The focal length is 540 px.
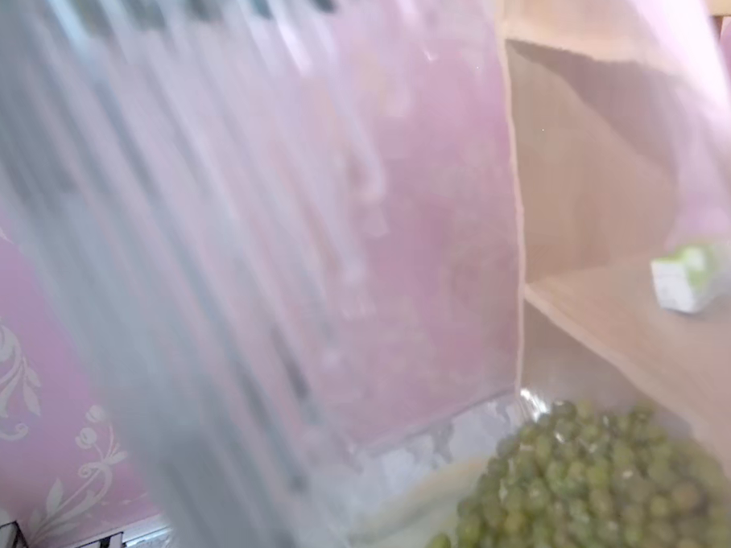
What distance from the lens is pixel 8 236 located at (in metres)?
0.537

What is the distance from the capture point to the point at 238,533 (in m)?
0.116

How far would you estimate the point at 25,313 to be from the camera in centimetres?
56.3

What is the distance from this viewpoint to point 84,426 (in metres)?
0.612
